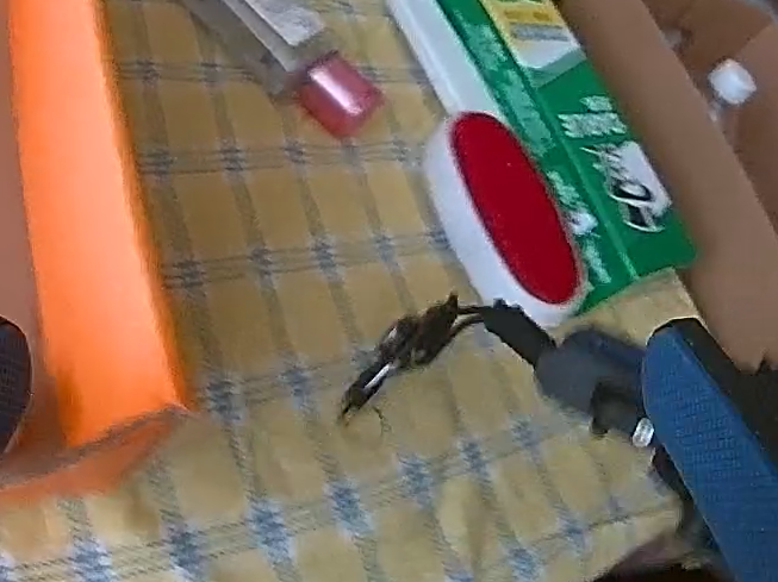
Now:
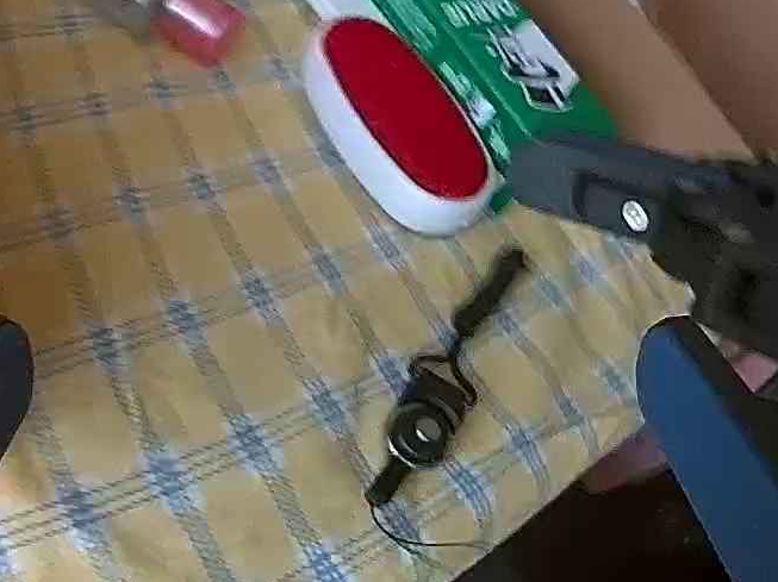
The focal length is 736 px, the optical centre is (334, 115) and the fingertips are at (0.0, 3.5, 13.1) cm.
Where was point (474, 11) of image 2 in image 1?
[587, 125]
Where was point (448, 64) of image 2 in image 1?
[557, 172]
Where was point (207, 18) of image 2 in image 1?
[349, 94]
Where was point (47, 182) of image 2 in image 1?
[182, 231]
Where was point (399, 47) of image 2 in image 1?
[515, 147]
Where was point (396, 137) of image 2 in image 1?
[506, 236]
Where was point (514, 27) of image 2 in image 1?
[619, 146]
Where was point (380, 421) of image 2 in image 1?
[459, 497]
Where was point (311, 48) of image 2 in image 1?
[435, 135]
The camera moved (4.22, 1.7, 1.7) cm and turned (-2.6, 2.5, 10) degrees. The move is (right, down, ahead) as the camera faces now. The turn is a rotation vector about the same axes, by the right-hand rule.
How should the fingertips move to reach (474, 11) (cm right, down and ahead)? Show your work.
Match in image 1: (587, 125)
Lens distortion: too large to triangulate
Depth by eye ≈ 33.8 cm
Right of the camera ≈ 6.6 cm
Down from the camera ≈ -4.9 cm
Offset = (right, down, depth) - fingertips = (6.6, -4.9, 33.8) - (0.0, 3.5, 13.1) = (6.6, -8.4, 20.7) cm
Would the fingertips close on that exact spot? no
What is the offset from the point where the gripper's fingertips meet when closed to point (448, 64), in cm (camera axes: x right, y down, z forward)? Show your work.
Match in image 1: (557, 172)
Lens distortion: too large to triangulate
Depth by eye ≈ 32.6 cm
Right of the camera = (x - centre x) × depth / focal length = (448 - 334) × 32.6 / 736 = 5.0 cm
Down from the camera = (y - centre y) × depth / focal length = (64 - 115) × 32.6 / 736 = -2.3 cm
Offset = (right, down, depth) - fingertips = (5.0, -2.3, 32.6) - (0.0, 3.5, 13.1) = (5.0, -5.8, 19.5) cm
Would the fingertips close on that exact spot? no
